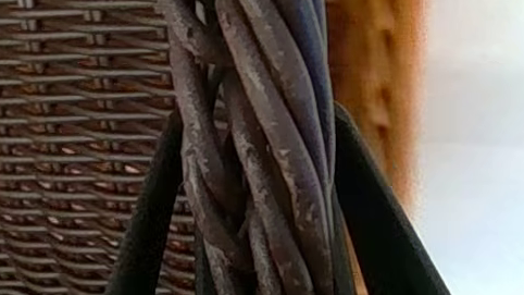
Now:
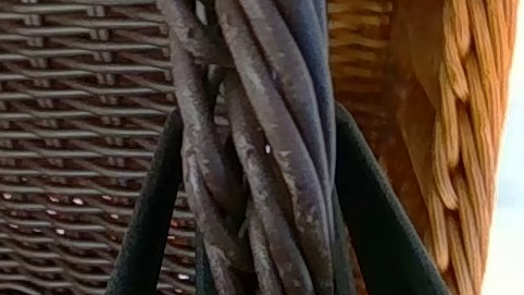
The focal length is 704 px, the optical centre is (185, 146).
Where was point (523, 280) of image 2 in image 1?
[475, 222]
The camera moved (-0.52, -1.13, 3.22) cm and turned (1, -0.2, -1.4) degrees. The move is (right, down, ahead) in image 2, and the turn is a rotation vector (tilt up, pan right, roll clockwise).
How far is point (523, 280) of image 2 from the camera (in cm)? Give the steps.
Same point in image 1: (475, 222)
Lens distortion: small
Corrected for the turn = (475, 222) rotated by (-1, 0.2, 1.4) degrees = (476, 242)
Disparity in x = 476 - 523 = -47 px
Pixels from centre = 476 - 185 = 291 px
Depth = (focal length × move right - pixels from centre × move ahead) / disparity = (704 × (-0.52) - 291 × 3.22) / (-47) = (-366.08 - 937.02) / (-47) = -1303.1 / (-47) = 27.7 cm
